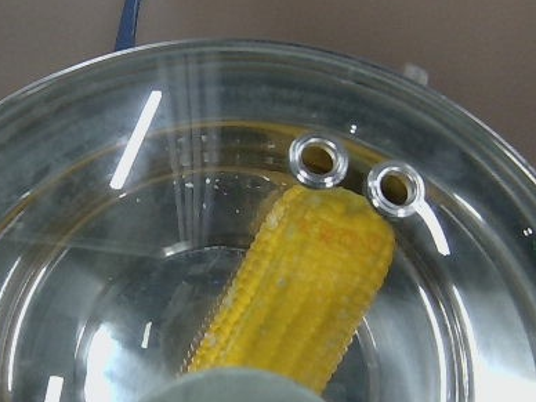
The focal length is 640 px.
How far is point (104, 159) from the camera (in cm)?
23.2
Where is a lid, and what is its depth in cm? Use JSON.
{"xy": [15, 333], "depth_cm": 26.3}
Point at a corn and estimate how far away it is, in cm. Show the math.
Position in the image: (307, 278)
Edge pixels: (241, 264), (357, 328)
Size in pixels = √((357 - 241)² + (328 - 264)²) = 132 px
Actual size ≈ 4.8 cm
Depth = focal length × actual size / size in pixels = 640 × 4.8 / 132 = 23.3 cm
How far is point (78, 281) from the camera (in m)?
0.280
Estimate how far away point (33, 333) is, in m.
0.272
